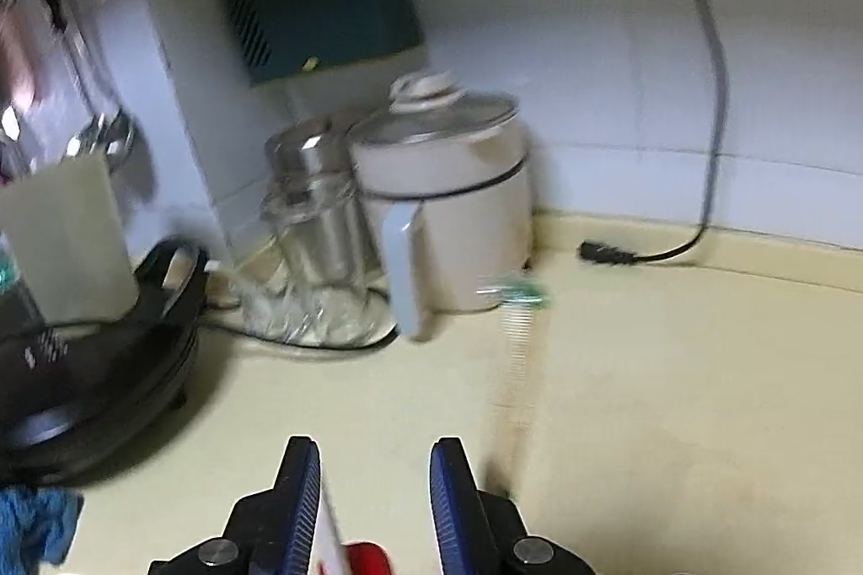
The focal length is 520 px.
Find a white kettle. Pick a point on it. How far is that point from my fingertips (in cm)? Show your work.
Where the fingertips would meet: pixel (373, 466), depth ≈ 12.9 cm
White kettle: pixel (440, 164), depth ≈ 41.3 cm
Forward = object depth - fingertip depth = 41.3 - 12.9 = 28.4 cm
Right of the fingertips ≈ 5.8 cm
Down from the fingertips ≈ -16.8 cm
Total distance = sqrt(forward^2 + right^2 + down^2) = sqrt(28.4^2 + 5.8^2 + (-16.8)^2) = 33.5 cm
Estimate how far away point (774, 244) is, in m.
0.405
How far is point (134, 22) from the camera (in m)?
0.483
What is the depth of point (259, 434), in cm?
42.8
